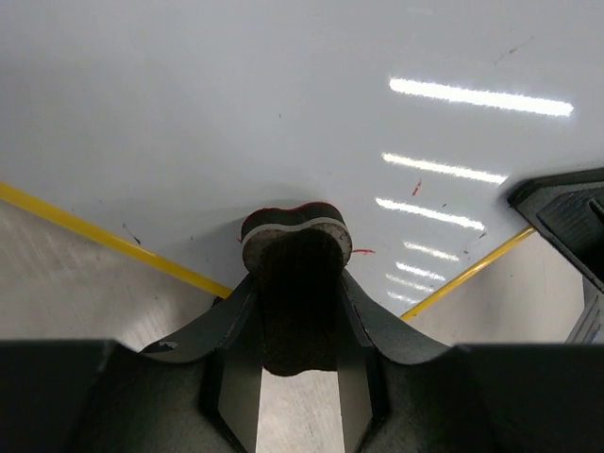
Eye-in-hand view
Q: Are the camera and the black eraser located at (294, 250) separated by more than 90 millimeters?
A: yes
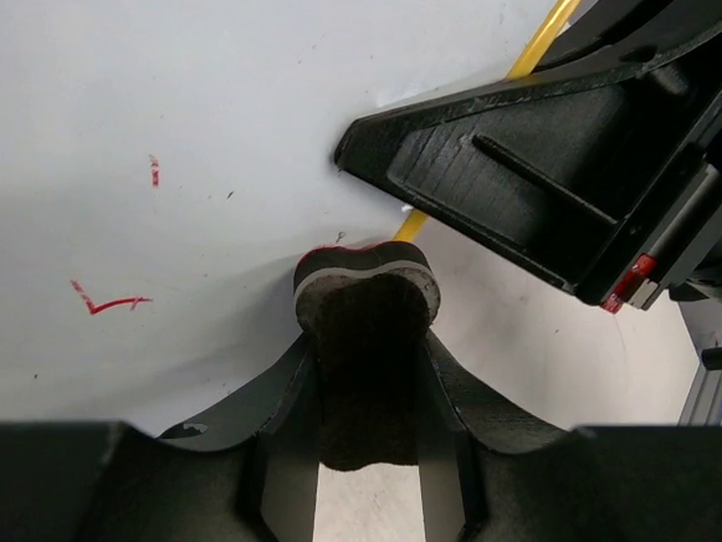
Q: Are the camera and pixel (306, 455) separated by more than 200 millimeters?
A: no
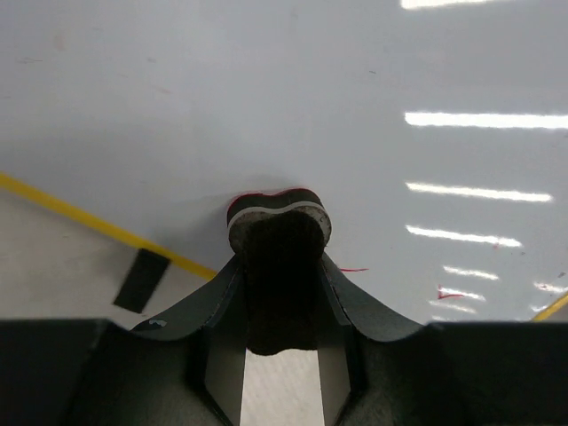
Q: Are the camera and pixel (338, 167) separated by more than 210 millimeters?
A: no
